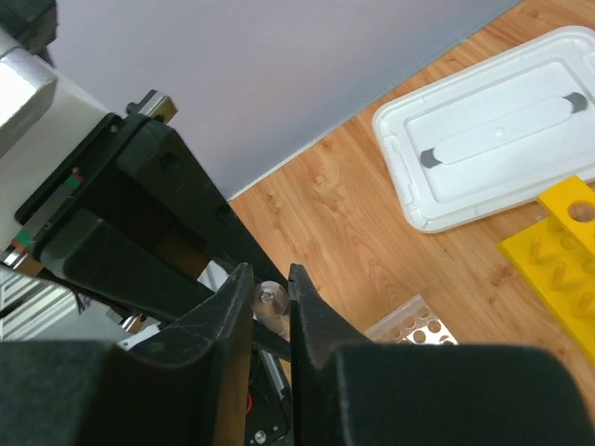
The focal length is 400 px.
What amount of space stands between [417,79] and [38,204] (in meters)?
0.590

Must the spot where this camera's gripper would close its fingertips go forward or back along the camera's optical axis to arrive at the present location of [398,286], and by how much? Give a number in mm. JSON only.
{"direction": "forward", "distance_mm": 346}

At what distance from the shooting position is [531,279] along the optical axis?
1.404 ft

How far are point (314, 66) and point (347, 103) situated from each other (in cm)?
10.3

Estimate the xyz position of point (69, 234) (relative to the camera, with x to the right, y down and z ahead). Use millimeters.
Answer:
(-72, 4, 124)

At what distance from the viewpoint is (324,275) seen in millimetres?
540

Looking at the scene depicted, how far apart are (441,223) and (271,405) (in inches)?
11.99

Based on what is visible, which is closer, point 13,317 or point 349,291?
point 349,291

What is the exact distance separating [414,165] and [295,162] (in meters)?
0.189

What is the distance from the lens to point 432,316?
18.05 inches

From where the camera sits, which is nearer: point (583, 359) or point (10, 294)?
point (583, 359)

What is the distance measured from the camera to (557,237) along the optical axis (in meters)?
0.433

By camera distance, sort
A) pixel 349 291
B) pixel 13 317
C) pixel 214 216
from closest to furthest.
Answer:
pixel 214 216 → pixel 349 291 → pixel 13 317

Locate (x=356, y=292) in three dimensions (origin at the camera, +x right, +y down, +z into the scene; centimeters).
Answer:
(7.5, 8.8, 51.3)

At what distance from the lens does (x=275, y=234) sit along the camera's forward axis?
1.969ft

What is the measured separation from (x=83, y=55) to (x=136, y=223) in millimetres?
411

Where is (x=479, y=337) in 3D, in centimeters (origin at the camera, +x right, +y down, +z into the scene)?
(19.7, 12.4, 43.6)

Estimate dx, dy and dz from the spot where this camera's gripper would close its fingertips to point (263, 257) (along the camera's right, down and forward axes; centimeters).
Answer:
(-0.5, -0.4, 2.1)

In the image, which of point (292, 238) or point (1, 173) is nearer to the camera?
point (1, 173)

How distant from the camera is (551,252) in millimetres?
429

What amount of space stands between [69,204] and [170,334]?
0.074m

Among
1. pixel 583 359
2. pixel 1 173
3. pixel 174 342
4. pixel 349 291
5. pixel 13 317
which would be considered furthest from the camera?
pixel 13 317

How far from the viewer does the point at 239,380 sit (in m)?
0.092

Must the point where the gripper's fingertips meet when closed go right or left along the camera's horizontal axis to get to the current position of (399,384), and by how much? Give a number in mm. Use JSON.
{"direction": "right", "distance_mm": 17}

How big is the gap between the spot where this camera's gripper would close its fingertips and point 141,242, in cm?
5.3

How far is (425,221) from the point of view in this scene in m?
0.507

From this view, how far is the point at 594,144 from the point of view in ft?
1.525
